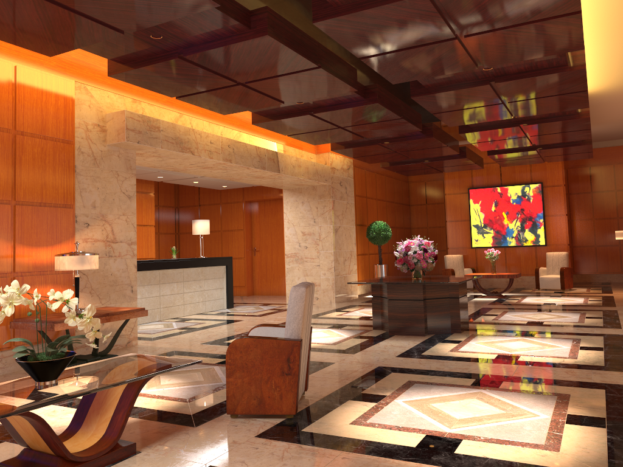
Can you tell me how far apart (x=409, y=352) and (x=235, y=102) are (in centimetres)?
399

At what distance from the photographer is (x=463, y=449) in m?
3.25

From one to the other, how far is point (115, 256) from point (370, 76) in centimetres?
507

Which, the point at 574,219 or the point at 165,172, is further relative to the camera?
the point at 574,219

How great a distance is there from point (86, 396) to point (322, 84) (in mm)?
4527

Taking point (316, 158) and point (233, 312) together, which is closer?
point (233, 312)

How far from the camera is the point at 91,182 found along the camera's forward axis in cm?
700

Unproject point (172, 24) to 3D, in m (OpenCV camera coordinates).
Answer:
(-1.30, -1.75, 5.05)

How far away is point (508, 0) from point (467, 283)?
437 inches

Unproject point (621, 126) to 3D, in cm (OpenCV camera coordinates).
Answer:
(805, -223, 1401)

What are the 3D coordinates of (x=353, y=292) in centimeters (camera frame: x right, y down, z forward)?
(104, 197, 1326)

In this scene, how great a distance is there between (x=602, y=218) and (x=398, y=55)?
42.2ft

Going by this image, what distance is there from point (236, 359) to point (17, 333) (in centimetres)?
335

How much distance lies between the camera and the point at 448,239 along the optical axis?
15.9m

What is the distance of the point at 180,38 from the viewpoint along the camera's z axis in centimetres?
538

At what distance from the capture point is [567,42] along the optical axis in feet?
18.3

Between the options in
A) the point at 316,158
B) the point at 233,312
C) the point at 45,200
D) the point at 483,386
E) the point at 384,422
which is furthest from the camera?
the point at 316,158

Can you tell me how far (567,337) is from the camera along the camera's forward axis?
22.6 feet

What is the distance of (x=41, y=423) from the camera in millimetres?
2846

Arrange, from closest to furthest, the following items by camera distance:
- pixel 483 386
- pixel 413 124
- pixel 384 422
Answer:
pixel 384 422, pixel 483 386, pixel 413 124

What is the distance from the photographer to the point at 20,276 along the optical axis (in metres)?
6.04

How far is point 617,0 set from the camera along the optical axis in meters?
6.66
